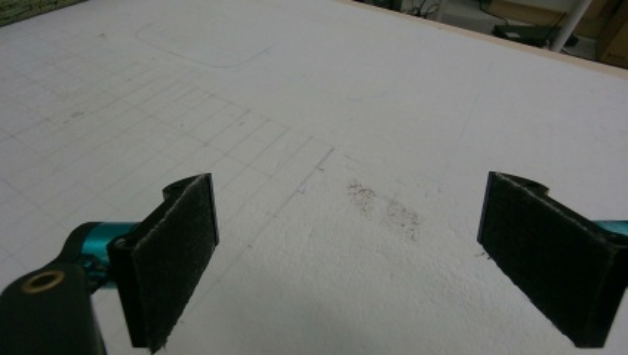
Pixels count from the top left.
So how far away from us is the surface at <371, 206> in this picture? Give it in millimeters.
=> Around 195 mm.
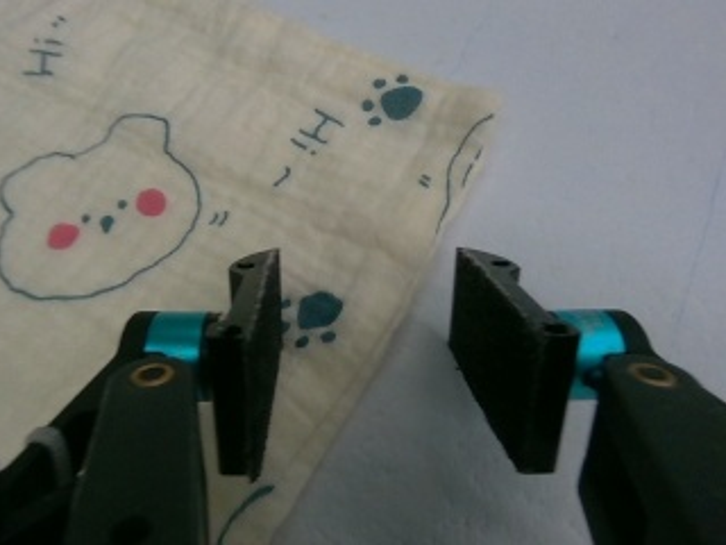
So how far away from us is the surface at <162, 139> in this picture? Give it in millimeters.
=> Around 130 mm.
